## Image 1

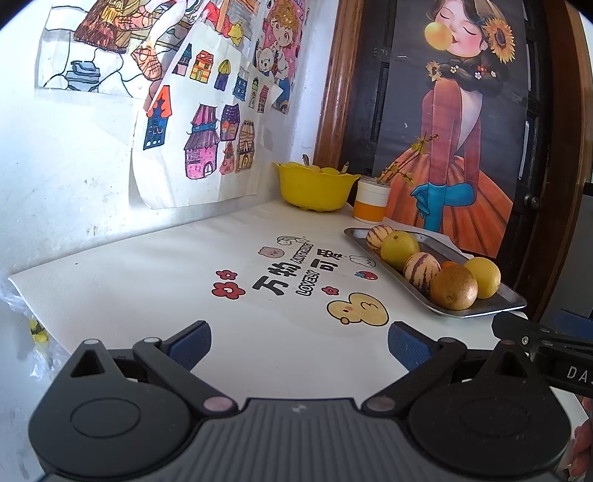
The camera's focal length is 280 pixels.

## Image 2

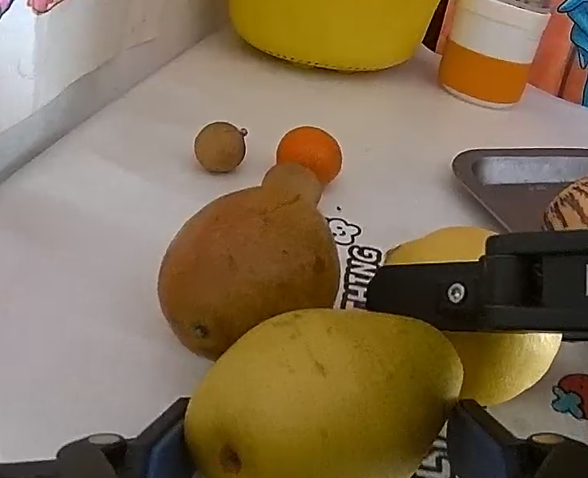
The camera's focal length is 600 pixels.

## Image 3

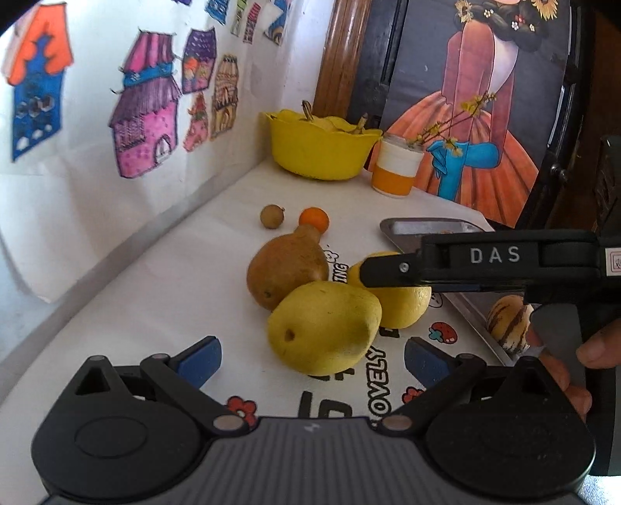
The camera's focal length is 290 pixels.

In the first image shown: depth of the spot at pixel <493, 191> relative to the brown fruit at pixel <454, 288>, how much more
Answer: 600 millimeters
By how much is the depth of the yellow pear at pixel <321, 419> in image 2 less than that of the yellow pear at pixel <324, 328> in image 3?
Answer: 24 millimeters
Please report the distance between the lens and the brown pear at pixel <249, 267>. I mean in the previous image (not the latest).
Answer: 166 millimeters
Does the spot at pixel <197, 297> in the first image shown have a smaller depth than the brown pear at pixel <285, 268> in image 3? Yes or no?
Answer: No
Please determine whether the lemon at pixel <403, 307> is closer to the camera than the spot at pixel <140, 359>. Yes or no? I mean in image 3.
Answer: No
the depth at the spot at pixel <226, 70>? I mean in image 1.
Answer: 360 millimeters
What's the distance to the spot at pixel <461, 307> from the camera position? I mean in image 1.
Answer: 250 millimeters
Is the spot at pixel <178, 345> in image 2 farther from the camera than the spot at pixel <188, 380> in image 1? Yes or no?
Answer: Yes
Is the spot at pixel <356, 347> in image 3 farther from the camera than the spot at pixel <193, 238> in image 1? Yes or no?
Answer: No
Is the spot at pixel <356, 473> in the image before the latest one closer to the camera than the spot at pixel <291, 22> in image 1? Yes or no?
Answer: Yes
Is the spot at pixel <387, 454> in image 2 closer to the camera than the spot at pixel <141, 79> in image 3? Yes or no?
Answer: Yes
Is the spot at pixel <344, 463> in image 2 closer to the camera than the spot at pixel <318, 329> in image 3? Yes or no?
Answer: Yes
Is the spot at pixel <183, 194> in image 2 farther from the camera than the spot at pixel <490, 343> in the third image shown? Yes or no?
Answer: Yes
